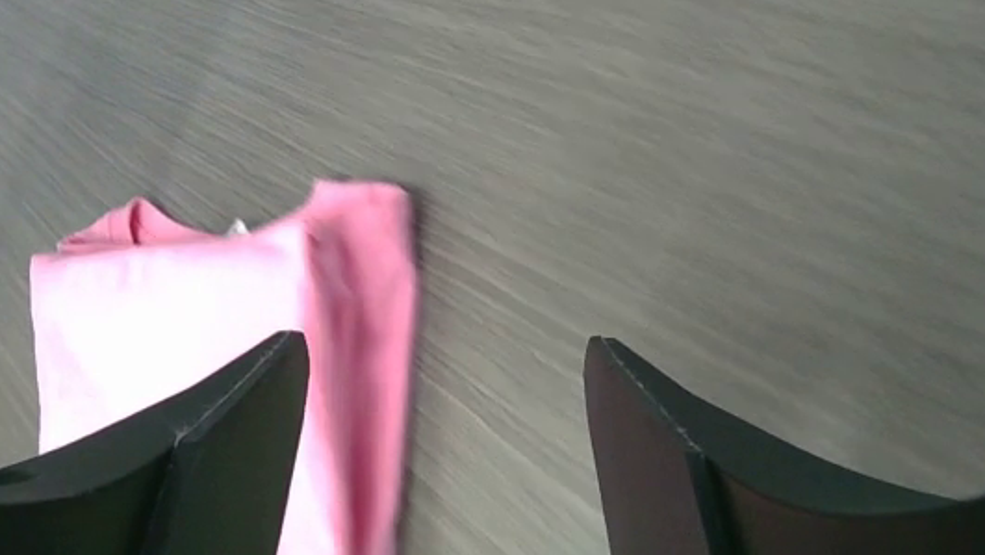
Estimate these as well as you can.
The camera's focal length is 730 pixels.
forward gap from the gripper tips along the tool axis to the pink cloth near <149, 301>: 11.6cm
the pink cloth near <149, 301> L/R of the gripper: Left
